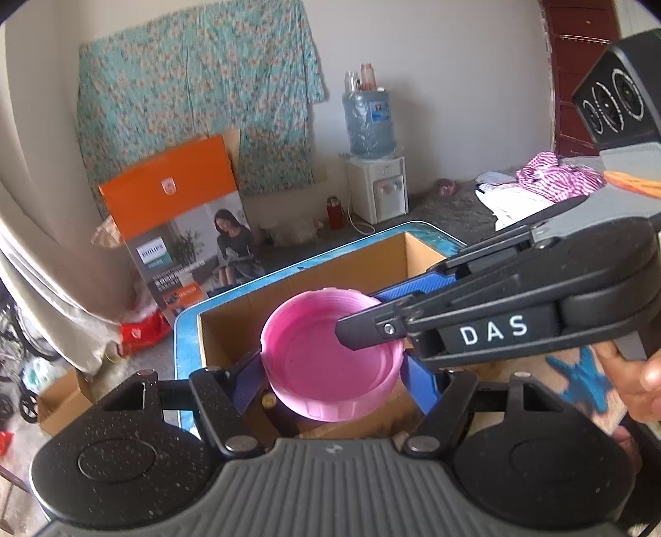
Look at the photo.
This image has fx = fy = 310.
what is distance of pixel [397, 215] to the camera
A. 976mm
B. 1799mm
Answer: B
At what distance from the camera does pixel [205, 119] appear?
A. 2096mm
B. 3181mm
C. 1380mm
D. 4830mm
Answer: C
ok so pixel [204, 350] and pixel [406, 108], which one is further away from the camera in this shot
A. pixel [406, 108]
B. pixel [204, 350]
Answer: A
Find the depth of pixel [273, 279].
A. 629mm
B. 911mm
Answer: A
